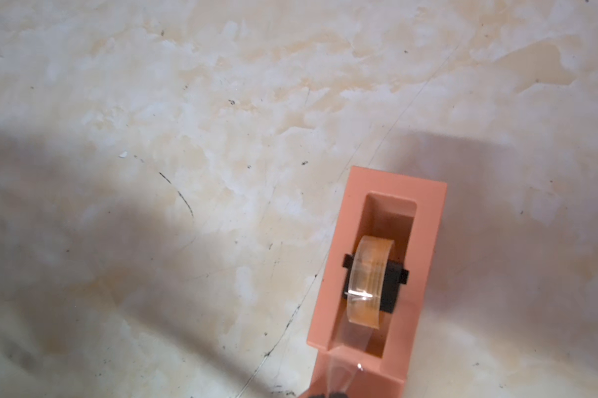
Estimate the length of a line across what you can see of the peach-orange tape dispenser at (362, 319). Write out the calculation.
Physical span ≈ 4.3 cm
Opposite edges: (314, 309), (415, 332)
Span in pixels = √((415 - 314)² + (332 - 309)²) = 104 px
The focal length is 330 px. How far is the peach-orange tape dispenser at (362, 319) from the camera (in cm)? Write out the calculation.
Distance = focal length · physical span / span in pixels = 330 · 4.3 / 104 = 13.6 cm
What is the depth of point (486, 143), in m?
0.196
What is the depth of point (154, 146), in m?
0.264
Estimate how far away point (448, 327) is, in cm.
18.3
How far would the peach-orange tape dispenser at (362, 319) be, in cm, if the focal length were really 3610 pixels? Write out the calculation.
Distance = focal length · physical span / span in pixels = 3610 · 4.3 / 104 = 149.3 cm
